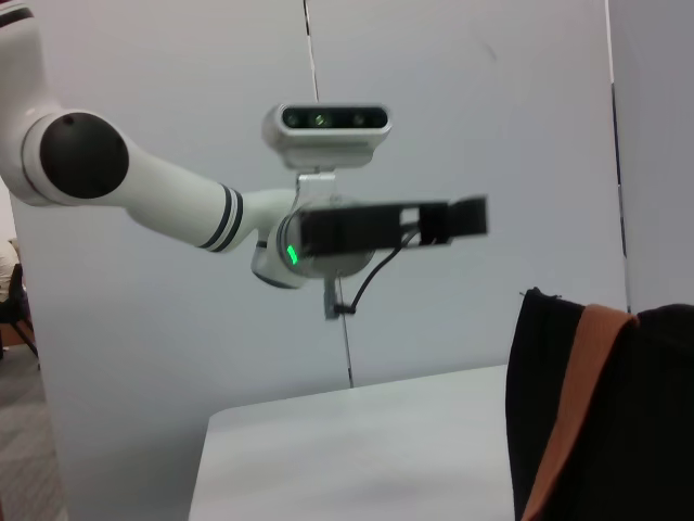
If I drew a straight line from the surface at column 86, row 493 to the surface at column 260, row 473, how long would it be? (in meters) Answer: 0.377 m
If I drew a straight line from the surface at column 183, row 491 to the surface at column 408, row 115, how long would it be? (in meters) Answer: 0.586 m
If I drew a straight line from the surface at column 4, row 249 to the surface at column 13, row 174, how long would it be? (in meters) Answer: 4.997 m
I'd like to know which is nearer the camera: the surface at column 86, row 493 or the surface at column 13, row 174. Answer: the surface at column 13, row 174
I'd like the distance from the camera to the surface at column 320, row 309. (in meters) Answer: 0.885 m
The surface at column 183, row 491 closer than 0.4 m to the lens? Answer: no
